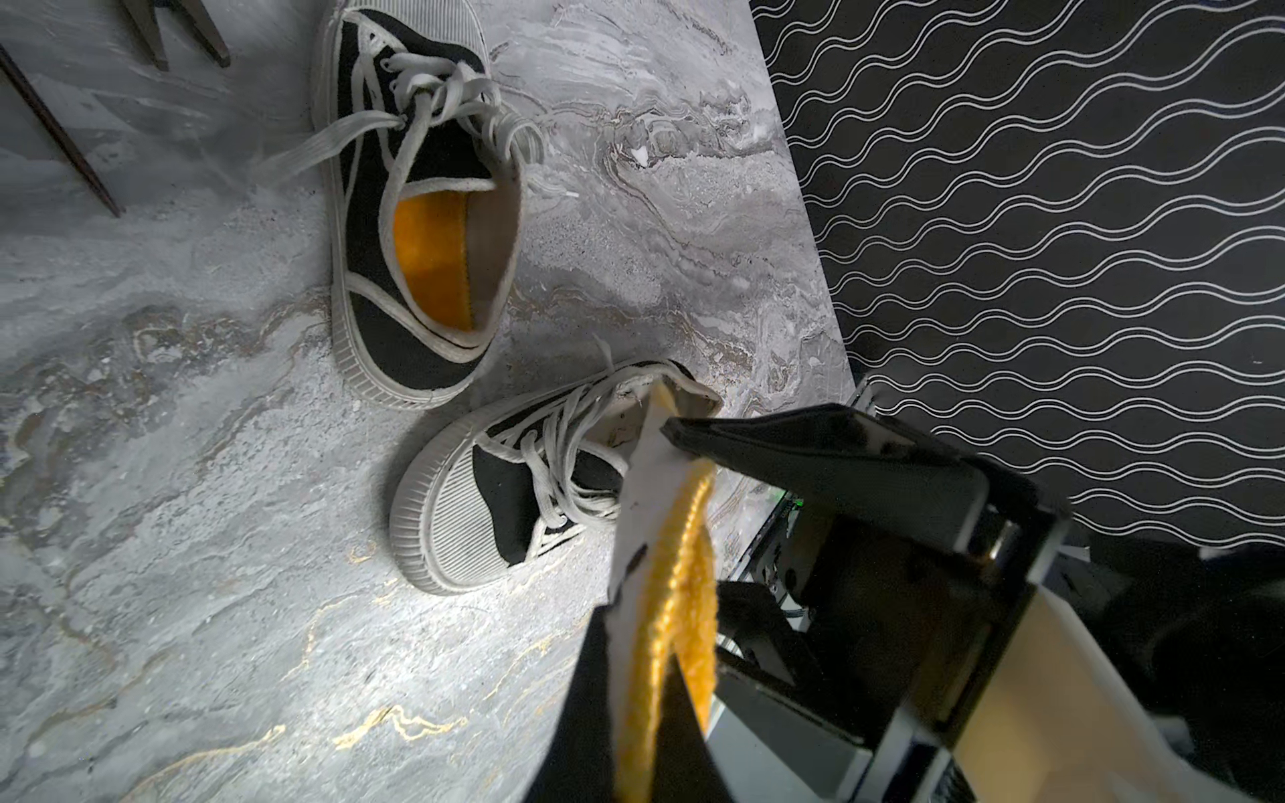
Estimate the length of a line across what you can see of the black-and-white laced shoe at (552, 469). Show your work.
Real size ~ 9.1 cm
Edge pixels: (513, 397), (585, 529)
Apparent size = sqrt((585 - 513)**2 + (529 - 397)**2) = 150 px
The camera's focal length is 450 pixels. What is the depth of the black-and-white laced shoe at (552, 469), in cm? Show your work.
Distance = focal length * real size / apparent size = 450 * 9.1 / 150 = 27.3 cm
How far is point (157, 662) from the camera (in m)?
0.20
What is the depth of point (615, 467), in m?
0.25
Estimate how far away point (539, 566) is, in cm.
32.9
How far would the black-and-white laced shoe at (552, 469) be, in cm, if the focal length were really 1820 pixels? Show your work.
Distance = focal length * real size / apparent size = 1820 * 9.1 / 150 = 110.4 cm
